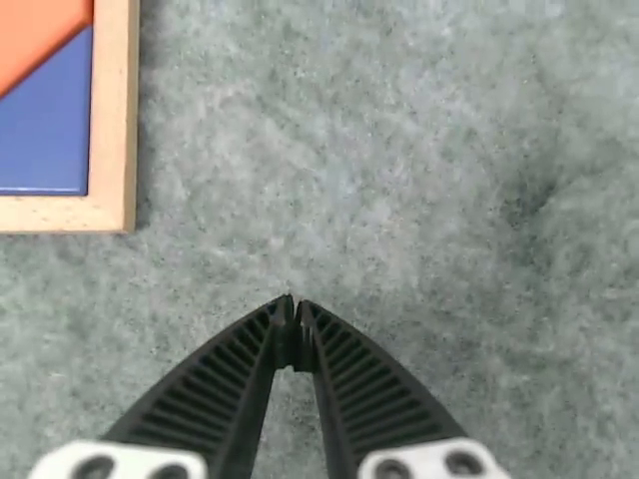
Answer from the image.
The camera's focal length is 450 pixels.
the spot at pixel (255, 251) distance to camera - 13.2 centimetres
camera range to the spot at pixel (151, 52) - 13.4 centimetres
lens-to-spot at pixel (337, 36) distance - 13.9 centimetres
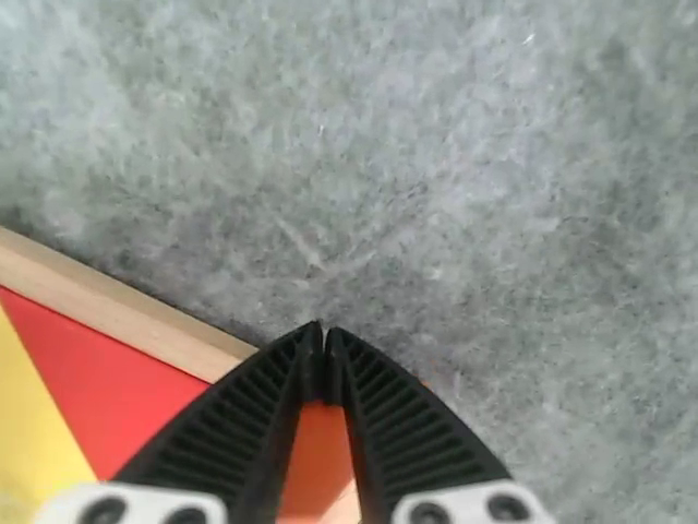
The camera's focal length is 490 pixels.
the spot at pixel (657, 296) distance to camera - 12.8 centimetres
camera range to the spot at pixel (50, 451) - 13.2 centimetres
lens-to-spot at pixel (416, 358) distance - 13.2 centimetres
